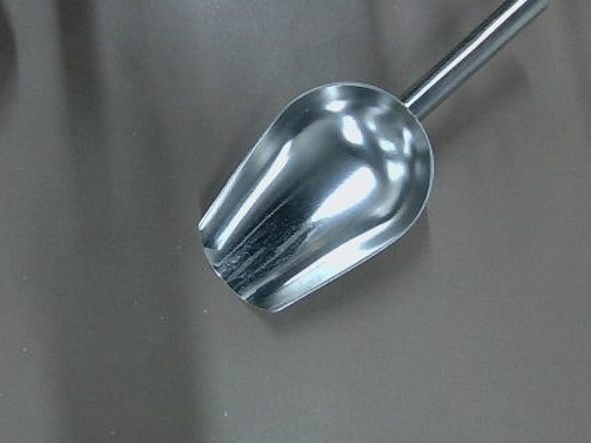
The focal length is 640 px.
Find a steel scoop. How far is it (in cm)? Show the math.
Position in the image: (317, 197)
Edge pixels: (330, 84), (431, 185)
Apparent size = √((431 - 330)² + (185 - 84)²) = 143 px
Actual size ≈ 7.9 cm
Distance = focal length × actual size / apparent size = 640 × 7.9 / 143 = 35.4 cm
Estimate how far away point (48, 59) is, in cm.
40.8
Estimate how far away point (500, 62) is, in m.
0.40
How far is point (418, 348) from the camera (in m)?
0.38
